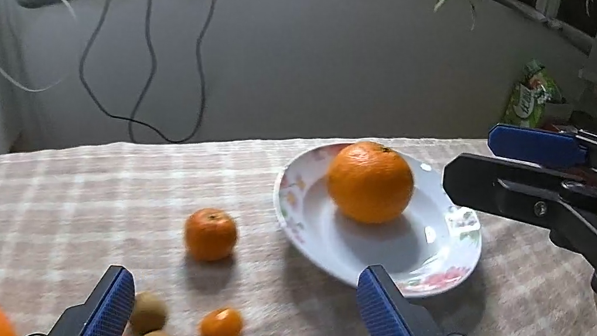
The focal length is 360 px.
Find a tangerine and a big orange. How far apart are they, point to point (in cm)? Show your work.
Tangerine: at (211, 233), depth: about 24.7 cm
Big orange: at (370, 180), depth: about 26.4 cm
Difference in the image plane: about 12.4 cm
Depth difference = 26.4 - 24.7 = 1.7 cm
Distance = sqrt(difference in the image plane^2 + depth difference^2) = sqrt(12.4^2 + 1.7^2) = 12.5 cm
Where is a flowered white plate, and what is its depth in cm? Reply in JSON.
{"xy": [393, 254], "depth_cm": 26.9}
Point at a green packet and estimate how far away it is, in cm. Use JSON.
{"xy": [532, 93], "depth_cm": 68.3}
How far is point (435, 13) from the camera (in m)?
0.612
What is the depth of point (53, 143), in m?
0.638
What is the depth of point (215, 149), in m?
0.378
